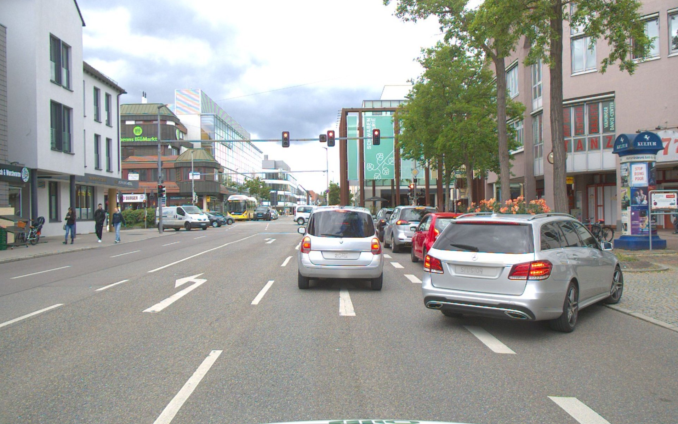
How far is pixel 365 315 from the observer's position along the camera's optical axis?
8401 millimetres

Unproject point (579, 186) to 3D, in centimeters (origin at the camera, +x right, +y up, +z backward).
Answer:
(1533, 157, -3623)

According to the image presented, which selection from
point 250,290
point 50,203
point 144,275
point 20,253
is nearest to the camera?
point 250,290

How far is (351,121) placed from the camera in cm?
6888

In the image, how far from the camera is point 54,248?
2404cm

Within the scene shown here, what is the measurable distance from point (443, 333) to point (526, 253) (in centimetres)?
140

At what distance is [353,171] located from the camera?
226ft

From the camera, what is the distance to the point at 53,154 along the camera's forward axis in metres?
28.5

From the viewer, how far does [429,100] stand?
88.4 ft

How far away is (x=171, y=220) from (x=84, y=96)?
16471 millimetres

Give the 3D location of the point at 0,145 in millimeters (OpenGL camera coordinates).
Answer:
(-13967, 2610, -23700)

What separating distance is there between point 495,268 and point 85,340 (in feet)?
16.1

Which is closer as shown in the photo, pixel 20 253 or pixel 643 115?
pixel 20 253

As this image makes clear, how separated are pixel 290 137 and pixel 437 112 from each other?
562 inches

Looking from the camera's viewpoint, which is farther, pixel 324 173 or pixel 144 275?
pixel 324 173

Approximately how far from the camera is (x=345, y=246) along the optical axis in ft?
35.1

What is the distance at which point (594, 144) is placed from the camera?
3187 centimetres

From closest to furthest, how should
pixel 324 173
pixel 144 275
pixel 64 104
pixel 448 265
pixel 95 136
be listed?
1. pixel 448 265
2. pixel 144 275
3. pixel 64 104
4. pixel 95 136
5. pixel 324 173

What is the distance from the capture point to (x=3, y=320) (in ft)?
25.5

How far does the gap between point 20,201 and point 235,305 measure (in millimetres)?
21036

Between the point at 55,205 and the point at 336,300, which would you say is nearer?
the point at 336,300

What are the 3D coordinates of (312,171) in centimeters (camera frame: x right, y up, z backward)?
(-322, 466, -6922)

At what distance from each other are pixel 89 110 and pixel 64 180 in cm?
707
